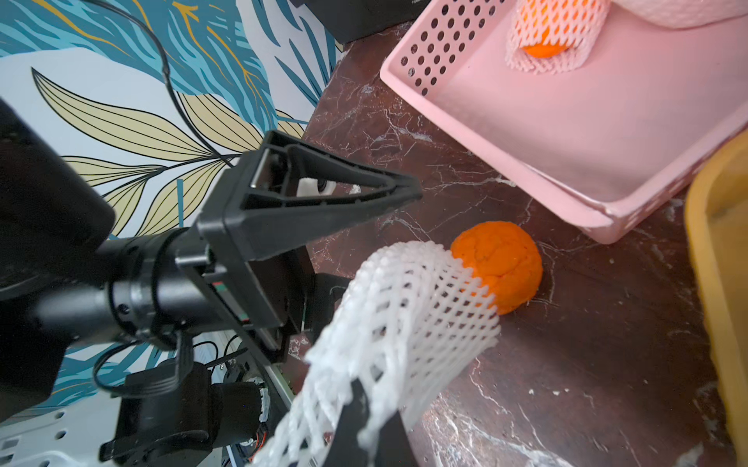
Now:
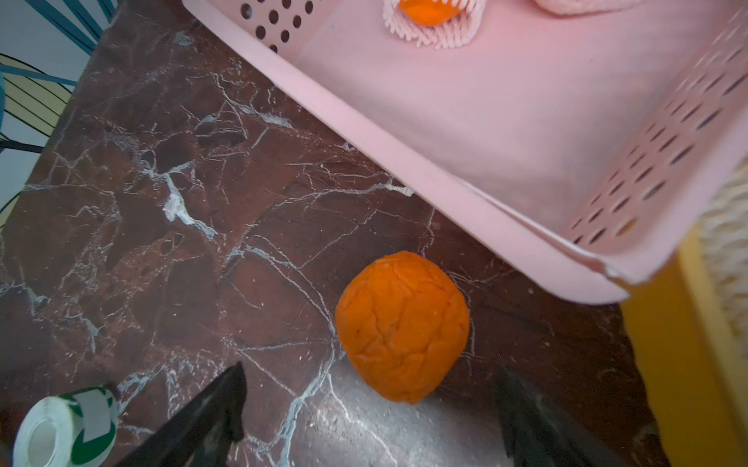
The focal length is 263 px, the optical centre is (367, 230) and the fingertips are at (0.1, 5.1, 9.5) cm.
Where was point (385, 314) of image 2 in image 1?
[482, 250]
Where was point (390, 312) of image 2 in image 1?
[485, 249]
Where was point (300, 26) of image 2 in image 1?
[444, 72]
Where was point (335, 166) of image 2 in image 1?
[459, 166]
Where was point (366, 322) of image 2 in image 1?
[469, 251]
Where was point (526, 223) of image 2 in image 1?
[566, 189]
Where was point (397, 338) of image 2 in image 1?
[485, 265]
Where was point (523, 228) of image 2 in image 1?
[563, 192]
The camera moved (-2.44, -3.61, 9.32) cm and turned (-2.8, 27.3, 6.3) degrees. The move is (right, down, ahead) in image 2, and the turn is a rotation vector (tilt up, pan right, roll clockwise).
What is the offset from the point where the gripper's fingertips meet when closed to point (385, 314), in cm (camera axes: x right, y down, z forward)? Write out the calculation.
In image 1: (482, 250)
Lens distortion: small
Corrected for the turn = (482, 250) rotated by (2.8, -27.3, -6.3) degrees = (351, 231)
Shift in y = 231 − 314 = -83 px
Pixels from centre = 231 − 230 = 1 px
Depth = (focal length × move down − pixels from centre × move ahead) / shift = (263 × (-3.61) − 1 × 9.32) / (-83) = (-949.43 − 9.32) / (-83) = -958.75 / (-83) = 11.6 cm
Right of the camera ≈ 0.8 cm
Down from the camera ≈ 3.4 cm
Offset = (right, down, depth) − fingertips = (0.8, 3.4, 11.6) − (0.1, 5.1, 9.5) = (0.7, -1.7, 2.1) cm
Between the fingers? no
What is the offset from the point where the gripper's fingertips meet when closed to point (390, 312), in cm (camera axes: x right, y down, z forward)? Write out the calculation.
In image 1: (485, 249)
Lens distortion: small
Corrected for the turn = (485, 249) rotated by (2.8, -27.3, -6.3) degrees = (353, 230)
Shift in y = 230 − 312 = -82 px
Pixels from centre = 230 − 230 = 0 px
Depth = (focal length × move down − pixels from centre × move ahead) / shift = (263 × (-3.61) − 0 × 9.32) / (-82) = (-949.43 − 0) / (-82) = -949.43 / (-82) = 11.6 cm
Right of the camera ≈ 1.0 cm
Down from the camera ≈ 3.4 cm
Offset = (right, down, depth) − fingertips = (1.0, 3.4, 11.6) − (0.1, 5.1, 9.5) = (0.9, -1.7, 2.1) cm
Between the fingers? no
